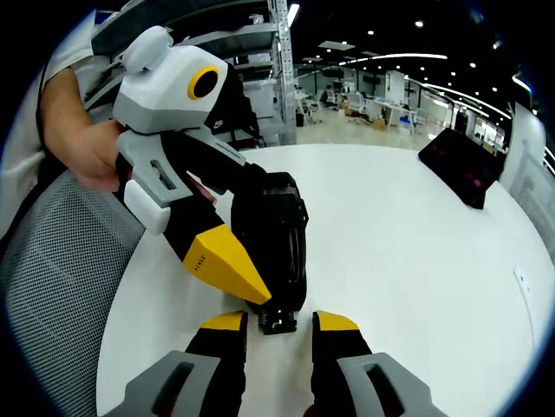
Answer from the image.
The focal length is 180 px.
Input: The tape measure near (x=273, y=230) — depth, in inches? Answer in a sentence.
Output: From the lens, the tape measure near (x=273, y=230) is about 4.5in away.
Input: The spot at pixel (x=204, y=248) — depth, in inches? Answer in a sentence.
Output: From the lens, the spot at pixel (x=204, y=248) is about 3.2in away.
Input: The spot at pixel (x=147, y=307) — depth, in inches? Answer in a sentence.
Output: From the lens, the spot at pixel (x=147, y=307) is about 5.4in away.
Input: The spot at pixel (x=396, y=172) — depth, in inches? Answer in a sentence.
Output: From the lens, the spot at pixel (x=396, y=172) is about 11.8in away.
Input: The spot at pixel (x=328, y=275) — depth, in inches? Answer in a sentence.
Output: From the lens, the spot at pixel (x=328, y=275) is about 6.3in away.
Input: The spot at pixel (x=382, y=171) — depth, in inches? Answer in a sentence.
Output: From the lens, the spot at pixel (x=382, y=171) is about 11.9in away.
